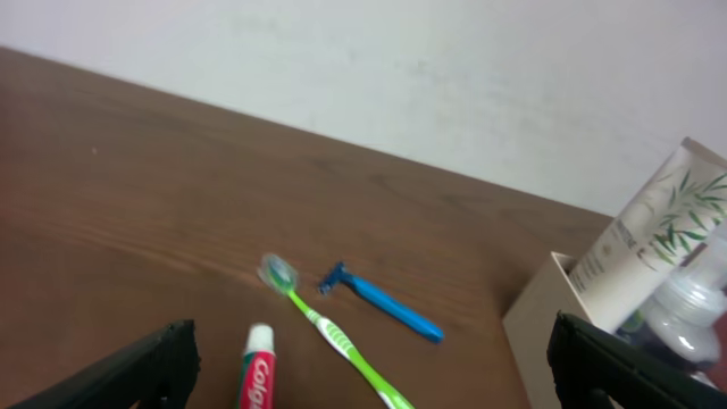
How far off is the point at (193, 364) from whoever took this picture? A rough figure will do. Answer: 9cm
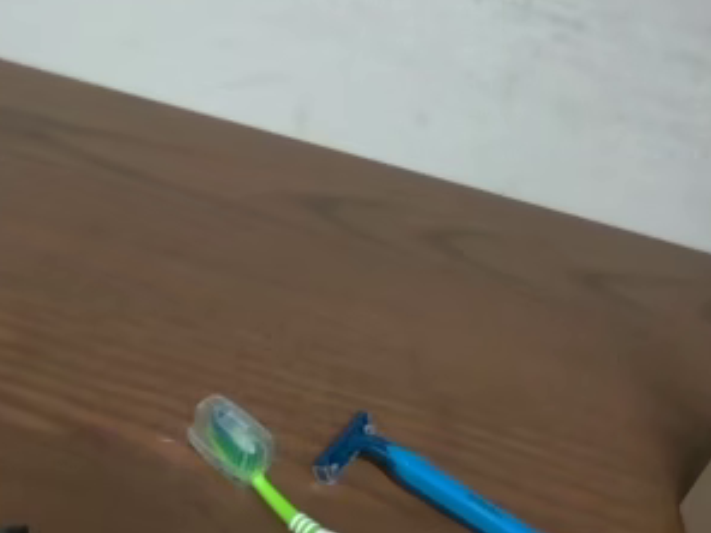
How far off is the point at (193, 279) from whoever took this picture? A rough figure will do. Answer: 43cm
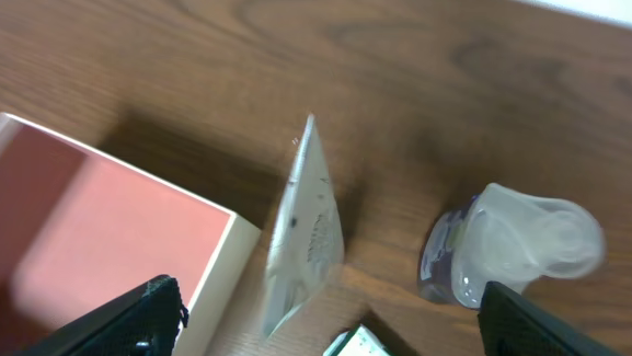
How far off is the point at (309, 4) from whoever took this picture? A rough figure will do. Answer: 39cm
